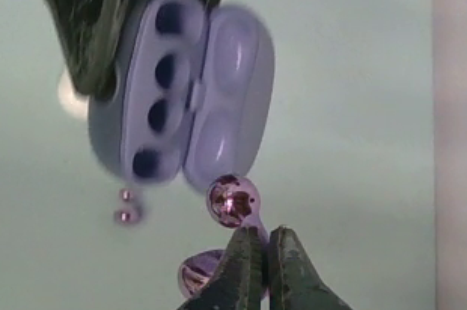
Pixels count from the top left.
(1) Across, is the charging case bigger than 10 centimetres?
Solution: No.
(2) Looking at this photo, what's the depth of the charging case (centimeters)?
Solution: 20.4 centimetres.
